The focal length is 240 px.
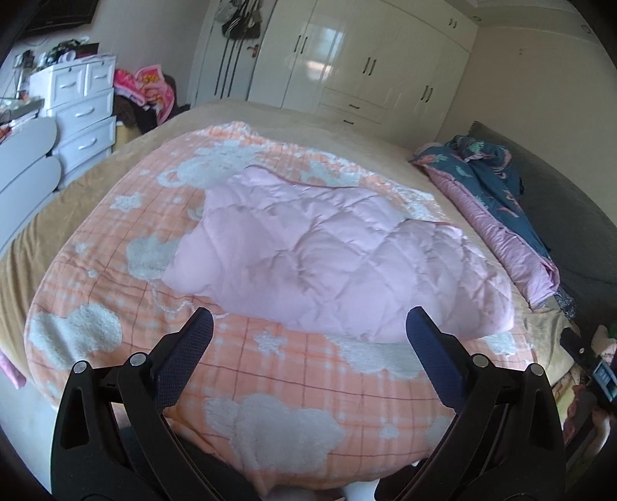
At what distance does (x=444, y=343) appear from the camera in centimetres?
7.5

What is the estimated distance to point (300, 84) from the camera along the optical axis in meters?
2.194

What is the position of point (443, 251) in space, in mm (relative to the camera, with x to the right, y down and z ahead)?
(232, 11, 360)

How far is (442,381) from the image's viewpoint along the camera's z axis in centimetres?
6.7

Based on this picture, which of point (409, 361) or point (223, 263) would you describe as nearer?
point (223, 263)

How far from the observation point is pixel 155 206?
36.9 centimetres

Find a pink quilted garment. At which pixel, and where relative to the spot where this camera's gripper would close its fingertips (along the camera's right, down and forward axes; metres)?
(331,254), offset (0.026, -0.025, 0.135)

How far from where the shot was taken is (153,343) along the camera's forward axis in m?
0.204

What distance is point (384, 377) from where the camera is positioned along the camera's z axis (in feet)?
0.883

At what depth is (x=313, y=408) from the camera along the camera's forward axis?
22.0cm

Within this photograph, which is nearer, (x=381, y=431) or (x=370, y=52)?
(x=381, y=431)

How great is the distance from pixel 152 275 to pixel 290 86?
2.640 m

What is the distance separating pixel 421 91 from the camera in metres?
2.200

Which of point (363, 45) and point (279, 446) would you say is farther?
point (363, 45)

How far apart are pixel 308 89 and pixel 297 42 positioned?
0.601 m

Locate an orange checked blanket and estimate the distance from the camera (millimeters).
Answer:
(292, 370), 247 millimeters

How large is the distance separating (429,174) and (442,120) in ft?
6.429

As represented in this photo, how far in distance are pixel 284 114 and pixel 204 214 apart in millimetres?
1391

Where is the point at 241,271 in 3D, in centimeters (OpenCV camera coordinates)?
(-6.2, 2.4, 21.4)
